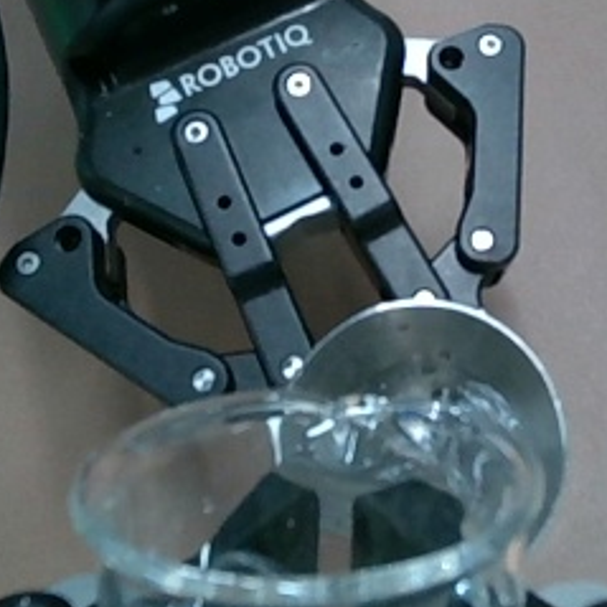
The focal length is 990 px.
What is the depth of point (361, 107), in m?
0.224
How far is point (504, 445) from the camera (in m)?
0.145
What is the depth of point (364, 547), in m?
0.136
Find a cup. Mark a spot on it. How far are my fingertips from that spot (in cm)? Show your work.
Where the fingertips would meet: at (354, 530), depth ≈ 16.4 cm
Cup: at (313, 598), depth ≈ 10.4 cm
Ahead = object depth - fingertip depth = 10.4 - 16.4 = -6.0 cm
Right of the fingertips ≈ 0.0 cm
Down from the fingertips ≈ -1.5 cm
Total distance = sqrt(ahead^2 + right^2 + down^2) = sqrt((-6.0)^2 + 0.0^2 + (-1.5)^2) = 6.2 cm
